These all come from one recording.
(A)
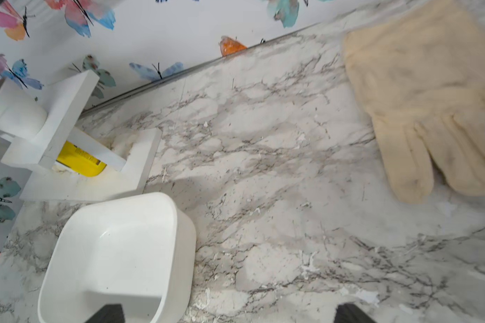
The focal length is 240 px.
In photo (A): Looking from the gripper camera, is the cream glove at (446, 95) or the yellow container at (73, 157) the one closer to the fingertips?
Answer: The cream glove.
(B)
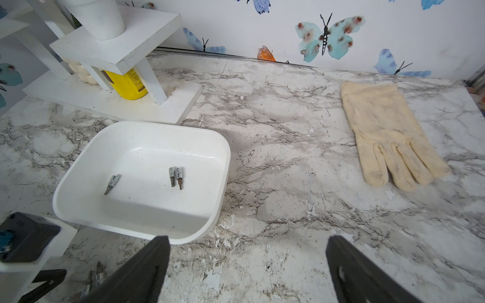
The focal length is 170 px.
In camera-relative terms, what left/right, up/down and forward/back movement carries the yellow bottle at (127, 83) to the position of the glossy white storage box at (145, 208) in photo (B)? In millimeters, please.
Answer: Right: 83 millimetres; down: 225 millimetres; back: 75 millimetres.
